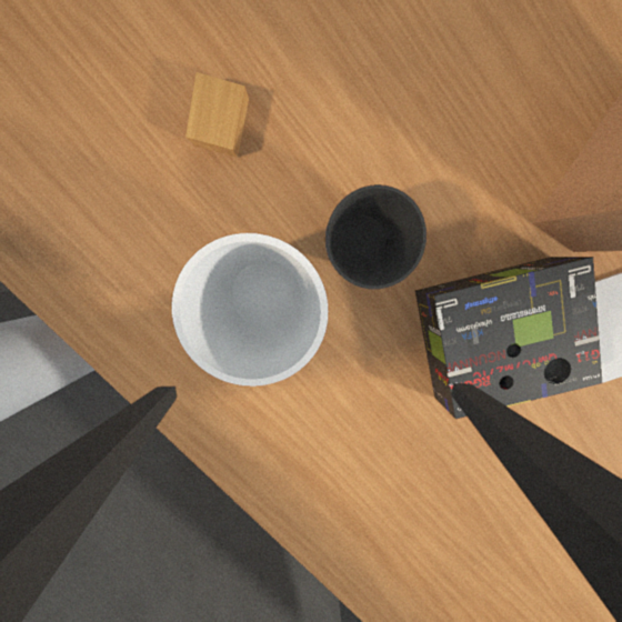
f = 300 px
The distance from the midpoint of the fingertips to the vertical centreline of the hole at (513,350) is 15 centimeters.
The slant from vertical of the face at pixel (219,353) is 4 degrees.
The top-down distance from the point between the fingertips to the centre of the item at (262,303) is 4 centimeters.
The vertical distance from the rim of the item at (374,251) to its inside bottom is 5 centimeters.
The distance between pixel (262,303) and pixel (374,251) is 9 centimeters.
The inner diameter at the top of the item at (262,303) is 7 centimeters.
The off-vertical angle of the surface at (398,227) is 16 degrees.
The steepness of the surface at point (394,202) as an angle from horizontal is 81 degrees.
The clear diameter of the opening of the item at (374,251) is 6 centimeters.
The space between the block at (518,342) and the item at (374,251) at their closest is 3 centimeters.
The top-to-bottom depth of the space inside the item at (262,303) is 7 centimeters.
